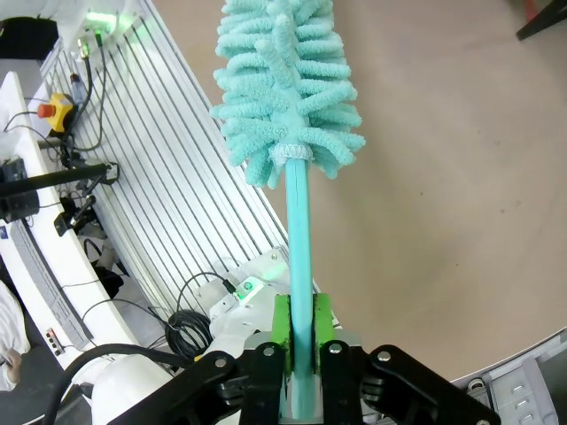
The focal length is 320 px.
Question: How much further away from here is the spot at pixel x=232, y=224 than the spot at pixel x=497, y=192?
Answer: about 28.5 centimeters

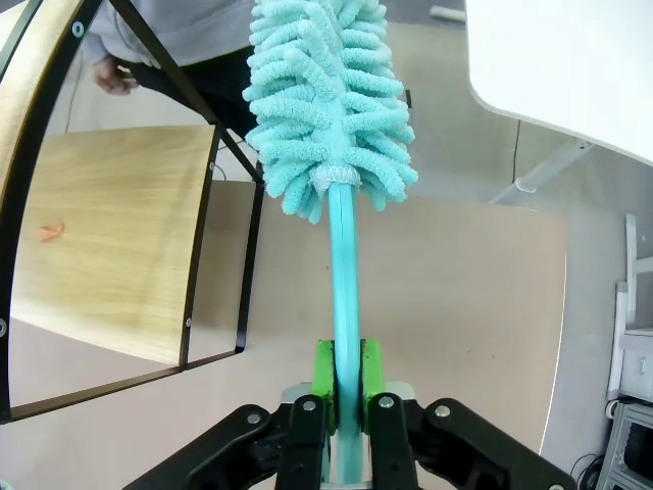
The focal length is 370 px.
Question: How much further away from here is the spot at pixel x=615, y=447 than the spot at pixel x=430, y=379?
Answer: about 54.7 centimeters

